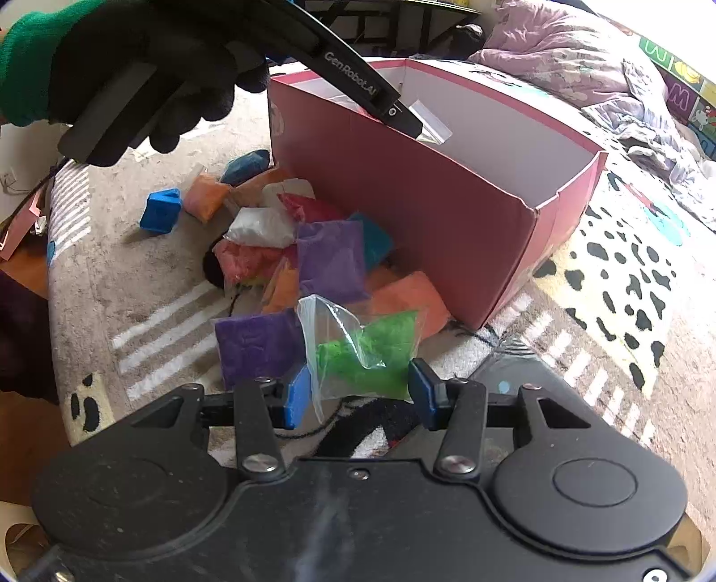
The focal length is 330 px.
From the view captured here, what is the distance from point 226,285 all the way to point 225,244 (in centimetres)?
3.1

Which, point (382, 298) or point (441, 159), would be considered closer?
point (441, 159)

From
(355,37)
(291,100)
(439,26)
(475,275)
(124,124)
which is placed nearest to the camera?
(124,124)

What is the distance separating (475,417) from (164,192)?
304 millimetres

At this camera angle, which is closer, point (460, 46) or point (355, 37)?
point (460, 46)

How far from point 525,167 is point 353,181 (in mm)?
209

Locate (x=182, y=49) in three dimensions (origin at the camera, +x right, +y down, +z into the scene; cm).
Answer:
(-7.6, -10.3, 10.0)

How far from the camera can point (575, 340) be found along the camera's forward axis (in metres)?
0.23

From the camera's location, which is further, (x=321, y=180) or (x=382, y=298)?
(x=321, y=180)

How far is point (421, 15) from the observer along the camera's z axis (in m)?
1.49

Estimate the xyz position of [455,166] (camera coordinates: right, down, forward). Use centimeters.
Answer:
(5.2, -6.7, 16.9)

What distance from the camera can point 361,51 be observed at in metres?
1.68

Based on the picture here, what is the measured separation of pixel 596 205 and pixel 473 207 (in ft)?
1.10

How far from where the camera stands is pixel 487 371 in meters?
0.18

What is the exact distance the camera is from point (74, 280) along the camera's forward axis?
0.23 meters

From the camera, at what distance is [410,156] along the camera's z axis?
18.9 cm

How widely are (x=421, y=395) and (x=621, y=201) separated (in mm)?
514

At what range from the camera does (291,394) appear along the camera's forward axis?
104 millimetres

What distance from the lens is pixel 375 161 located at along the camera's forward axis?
21.4 centimetres

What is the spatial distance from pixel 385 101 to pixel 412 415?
0.566ft

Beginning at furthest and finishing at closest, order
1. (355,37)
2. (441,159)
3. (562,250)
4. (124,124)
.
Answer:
(355,37), (562,250), (441,159), (124,124)

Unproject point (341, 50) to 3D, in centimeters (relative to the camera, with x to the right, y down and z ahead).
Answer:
(-0.8, -9.9, 11.2)

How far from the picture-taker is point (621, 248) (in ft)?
1.02
